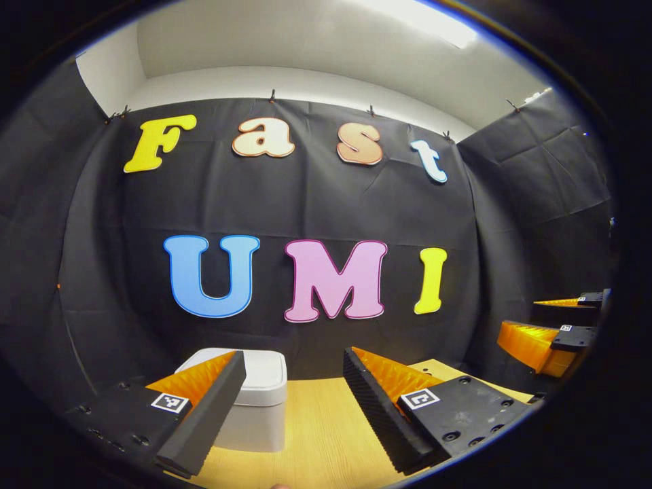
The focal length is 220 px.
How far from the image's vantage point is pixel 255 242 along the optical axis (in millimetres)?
667

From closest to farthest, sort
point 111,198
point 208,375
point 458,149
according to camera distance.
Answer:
point 208,375
point 111,198
point 458,149

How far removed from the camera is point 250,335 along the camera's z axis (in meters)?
0.657

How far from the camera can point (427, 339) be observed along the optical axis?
82.0 centimetres

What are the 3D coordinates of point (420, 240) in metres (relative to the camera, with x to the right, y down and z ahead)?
(0.384, -0.020, 0.819)

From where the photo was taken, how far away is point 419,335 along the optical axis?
811mm

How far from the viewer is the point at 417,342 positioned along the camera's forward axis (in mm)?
810

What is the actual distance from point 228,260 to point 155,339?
1.617 ft

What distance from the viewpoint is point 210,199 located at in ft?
2.091

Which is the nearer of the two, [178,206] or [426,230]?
[178,206]

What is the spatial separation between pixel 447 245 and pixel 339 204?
52.6 cm

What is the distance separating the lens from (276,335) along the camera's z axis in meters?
0.681

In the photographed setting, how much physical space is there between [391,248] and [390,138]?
568 millimetres

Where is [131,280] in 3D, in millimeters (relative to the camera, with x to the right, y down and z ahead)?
(-704, 144, 547)

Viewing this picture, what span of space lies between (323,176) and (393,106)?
79.2 cm

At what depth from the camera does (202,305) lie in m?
0.610

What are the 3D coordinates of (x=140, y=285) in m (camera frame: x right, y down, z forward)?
(-0.658, 0.165, 0.557)

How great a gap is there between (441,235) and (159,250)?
43.08 inches

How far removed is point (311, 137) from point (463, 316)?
1129 mm

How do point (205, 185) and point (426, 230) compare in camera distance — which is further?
point (426, 230)

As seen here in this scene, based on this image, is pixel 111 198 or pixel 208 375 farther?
pixel 111 198

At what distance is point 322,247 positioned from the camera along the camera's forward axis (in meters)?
0.723

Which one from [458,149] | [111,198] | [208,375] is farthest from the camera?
[458,149]
